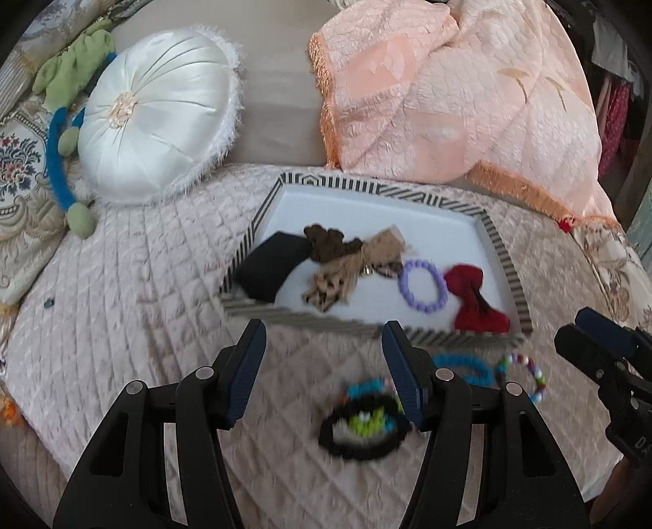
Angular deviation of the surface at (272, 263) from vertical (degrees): 67
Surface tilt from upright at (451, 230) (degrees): 88
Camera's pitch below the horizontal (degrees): 47
